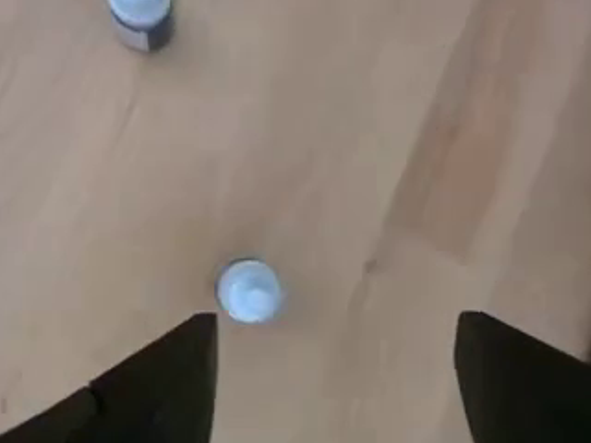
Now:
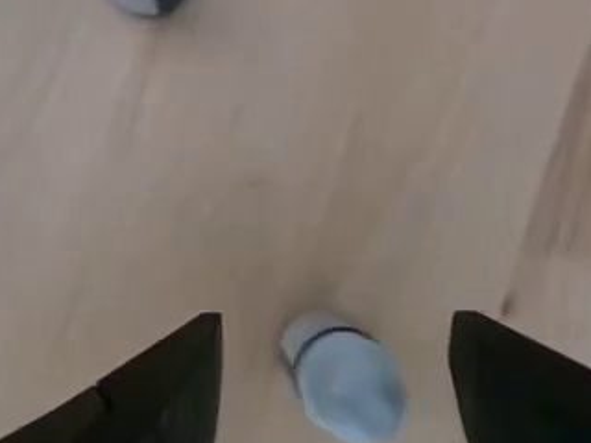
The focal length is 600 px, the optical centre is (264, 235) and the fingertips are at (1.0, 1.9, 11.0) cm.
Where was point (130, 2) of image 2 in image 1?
[131, 41]
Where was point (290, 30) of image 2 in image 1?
[238, 69]
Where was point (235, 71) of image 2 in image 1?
[199, 92]
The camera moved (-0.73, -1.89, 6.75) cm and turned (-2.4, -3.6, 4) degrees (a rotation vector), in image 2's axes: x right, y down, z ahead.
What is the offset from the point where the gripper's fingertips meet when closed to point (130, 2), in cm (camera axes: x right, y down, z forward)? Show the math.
In image 1: (131, 41)
Lens distortion: small
With the camera's turn undone = (131, 41) rotated by (2.4, 3.6, -4) degrees = (154, 24)
Shift in x = 154 - 130 = 24 px
Pixels from centre = 154 - 264 = -110 px
Depth = (focal length × move right - pixels from centre × move ahead) / shift = (600 × (-0.73) - (-110) × 6.75) / 24 = (-438 - (-742.5)) / 24 = 304.5 / 24 = 12.7 cm
Right of the camera = (x - centre x) × depth / focal length = (130 - 264) × 12.7 / 600 = -2.8 cm
Down from the camera = (y - centre y) × depth / focal length = (2 - 235) × 12.7 / 600 = -4.9 cm
From the fingertips = (right, down, depth) - fingertips = (-2.8, -4.9, 12.7) - (1.0, 1.9, 11.0) = (-3.8, -6.8, 1.7) cm
Is that point where the fingertips would close? no
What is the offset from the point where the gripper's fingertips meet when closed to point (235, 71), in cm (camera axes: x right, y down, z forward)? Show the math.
In image 1: (199, 92)
Lens distortion: small
With the camera's turn undone = (199, 92) rotated by (2.4, 3.6, -4) degrees = (226, 70)
Shift in x = 226 - 235 = -9 px, too small to triangulate
Estimated depth ≈ 13.5 cm
Right of the camera = (x - centre x) × depth / focal length = (235 - 264) × 13.5 / 600 = -0.7 cm
Down from the camera = (y - centre y) × depth / focal length = (71 - 235) × 13.5 / 600 = -3.7 cm
From the fingertips = (right, down, depth) - fingertips = (-0.7, -3.7, 13.5) - (1.0, 1.9, 11.0) = (-1.7, -5.6, 2.5) cm
Is that point where the fingertips would close? no
